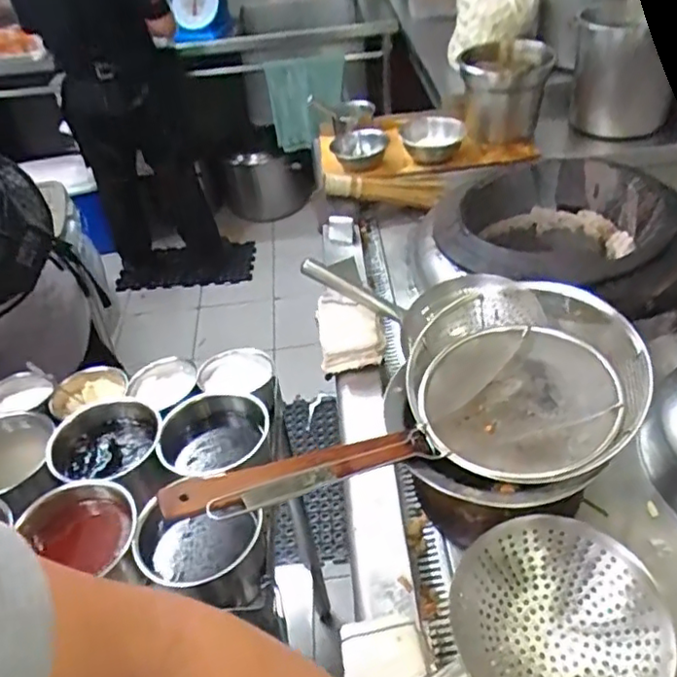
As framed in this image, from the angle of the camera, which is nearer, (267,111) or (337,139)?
(337,139)

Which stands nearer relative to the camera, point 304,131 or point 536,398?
point 536,398

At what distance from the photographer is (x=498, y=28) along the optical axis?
5.026ft

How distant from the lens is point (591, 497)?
0.85 m

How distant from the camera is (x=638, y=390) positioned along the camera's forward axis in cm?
74.2

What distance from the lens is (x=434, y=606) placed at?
31.41 inches

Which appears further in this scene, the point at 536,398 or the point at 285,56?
the point at 285,56

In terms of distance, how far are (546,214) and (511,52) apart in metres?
0.44

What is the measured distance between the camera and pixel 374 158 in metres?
1.48

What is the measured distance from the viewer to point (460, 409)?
32.11 inches

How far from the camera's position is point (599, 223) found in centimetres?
125.4

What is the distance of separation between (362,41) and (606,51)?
3.309ft

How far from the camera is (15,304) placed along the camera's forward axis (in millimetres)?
986

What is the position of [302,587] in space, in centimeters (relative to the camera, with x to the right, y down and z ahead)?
(-7.4, 52.0, 130.7)

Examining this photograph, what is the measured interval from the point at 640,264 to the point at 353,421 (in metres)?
0.54

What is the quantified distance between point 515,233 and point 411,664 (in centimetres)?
95.6

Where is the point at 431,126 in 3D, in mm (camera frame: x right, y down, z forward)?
(225, -512, 1512)

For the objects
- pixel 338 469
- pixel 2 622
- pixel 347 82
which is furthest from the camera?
pixel 347 82

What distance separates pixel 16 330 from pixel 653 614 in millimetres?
995

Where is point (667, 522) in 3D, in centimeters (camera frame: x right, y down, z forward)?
(43.7, 24.5, 82.9)

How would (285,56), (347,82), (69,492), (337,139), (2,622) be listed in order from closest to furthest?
(2,622) < (69,492) < (337,139) < (285,56) < (347,82)

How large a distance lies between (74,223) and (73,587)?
1.56m

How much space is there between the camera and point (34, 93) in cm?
226.4
